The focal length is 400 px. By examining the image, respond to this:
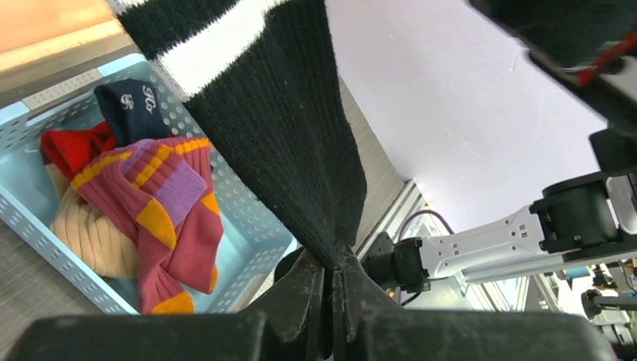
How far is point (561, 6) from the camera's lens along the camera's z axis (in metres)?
0.125

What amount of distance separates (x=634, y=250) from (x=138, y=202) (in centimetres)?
50.5

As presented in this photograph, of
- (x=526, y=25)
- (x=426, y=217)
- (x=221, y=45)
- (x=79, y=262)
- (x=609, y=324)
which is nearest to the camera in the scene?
(x=221, y=45)

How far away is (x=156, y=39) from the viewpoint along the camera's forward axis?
0.243 feet

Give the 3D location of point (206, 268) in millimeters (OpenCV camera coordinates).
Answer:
(-130, 103, 467)

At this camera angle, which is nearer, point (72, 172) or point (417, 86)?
point (72, 172)

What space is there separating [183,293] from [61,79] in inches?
11.07

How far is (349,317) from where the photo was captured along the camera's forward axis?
0.247 ft

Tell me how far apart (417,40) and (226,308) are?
2.042 ft

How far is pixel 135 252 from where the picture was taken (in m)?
0.414

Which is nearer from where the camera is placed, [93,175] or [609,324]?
[93,175]

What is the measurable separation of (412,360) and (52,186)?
482 millimetres

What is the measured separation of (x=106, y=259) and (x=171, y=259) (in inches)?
2.81

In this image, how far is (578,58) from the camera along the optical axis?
123 mm

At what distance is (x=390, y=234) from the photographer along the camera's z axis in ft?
2.732

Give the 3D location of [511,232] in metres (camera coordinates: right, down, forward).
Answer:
(0.247, 0.067, 0.497)

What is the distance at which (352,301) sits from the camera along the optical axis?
8.6cm

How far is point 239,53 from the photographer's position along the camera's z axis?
86 millimetres

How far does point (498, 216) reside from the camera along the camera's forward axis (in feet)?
2.932

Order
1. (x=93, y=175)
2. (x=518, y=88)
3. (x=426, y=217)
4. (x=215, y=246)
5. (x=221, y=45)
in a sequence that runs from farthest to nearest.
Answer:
1. (x=426, y=217)
2. (x=518, y=88)
3. (x=215, y=246)
4. (x=93, y=175)
5. (x=221, y=45)

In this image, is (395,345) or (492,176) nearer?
(395,345)

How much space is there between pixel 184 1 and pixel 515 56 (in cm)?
78.5

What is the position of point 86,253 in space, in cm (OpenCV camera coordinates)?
(-21.9, 6.9, 38.0)
